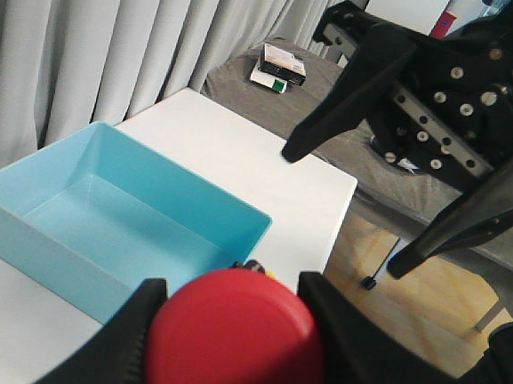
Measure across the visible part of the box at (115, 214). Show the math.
Actual span ≈ 24.9 cm
Edges: (67, 300), (152, 151)
Apparent span = √((152 - 67)² + (300 - 151)²) = 172 px
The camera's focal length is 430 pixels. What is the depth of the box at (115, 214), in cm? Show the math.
Distance from the camera = focal length × actual span / apparent span = 430 × 24.9 / 172 = 62.2 cm
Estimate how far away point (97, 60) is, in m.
0.65
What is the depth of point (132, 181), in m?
0.71
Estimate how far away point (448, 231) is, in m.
0.16
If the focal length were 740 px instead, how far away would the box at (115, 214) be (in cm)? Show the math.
Distance from the camera = focal length × actual span / apparent span = 740 × 24.9 / 172 = 107.1 cm
